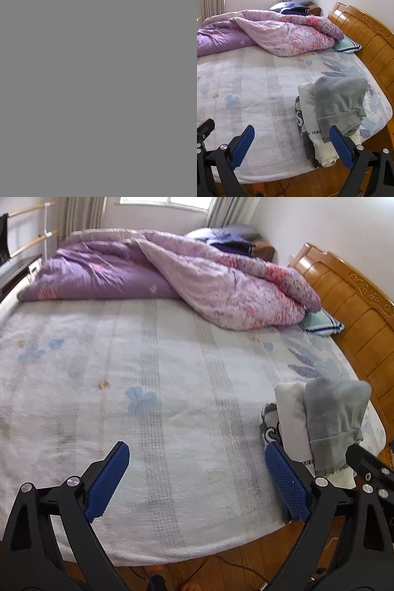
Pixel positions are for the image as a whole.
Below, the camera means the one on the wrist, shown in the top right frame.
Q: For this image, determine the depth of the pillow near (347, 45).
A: It's 99.4 centimeters away.
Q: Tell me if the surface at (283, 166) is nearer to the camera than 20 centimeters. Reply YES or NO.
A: NO.
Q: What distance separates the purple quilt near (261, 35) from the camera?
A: It's about 67.4 centimeters away.
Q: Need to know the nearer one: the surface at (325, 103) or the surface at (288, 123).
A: The closer one is the surface at (325, 103).
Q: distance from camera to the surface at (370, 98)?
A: About 73.1 centimeters.
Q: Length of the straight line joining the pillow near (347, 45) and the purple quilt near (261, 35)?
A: Estimated: 96.5 centimeters.
